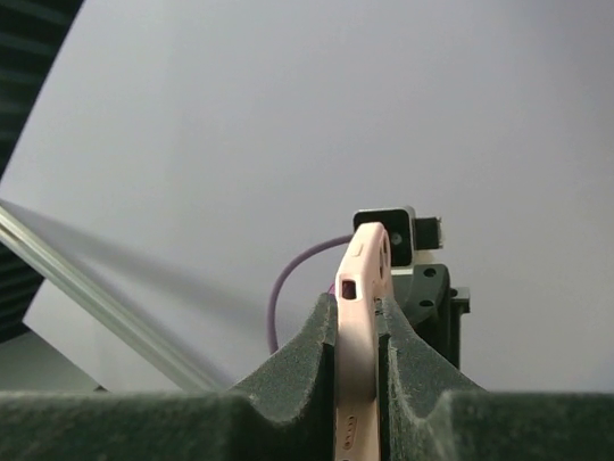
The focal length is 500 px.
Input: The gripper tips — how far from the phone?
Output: Approximately 1.6 centimetres.
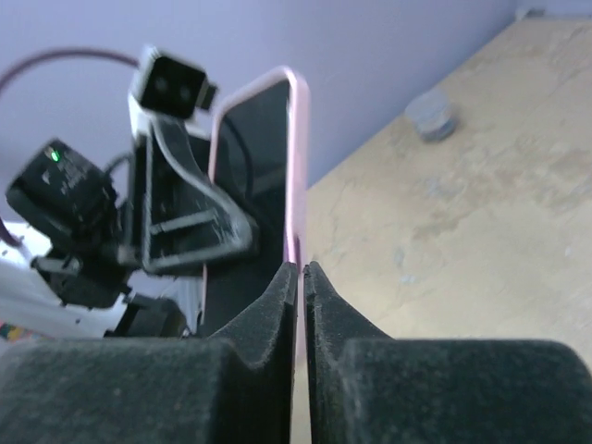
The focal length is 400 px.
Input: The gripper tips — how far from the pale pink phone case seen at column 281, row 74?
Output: Approximately 10.8 centimetres.
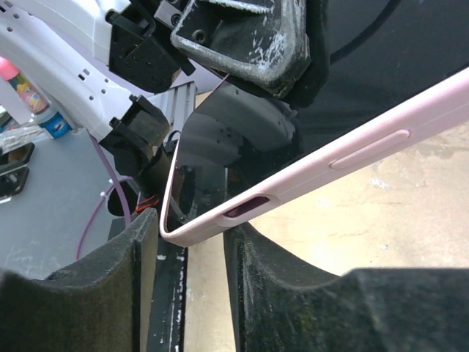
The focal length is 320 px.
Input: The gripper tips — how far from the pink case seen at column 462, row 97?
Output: Approximately 10.8 centimetres.
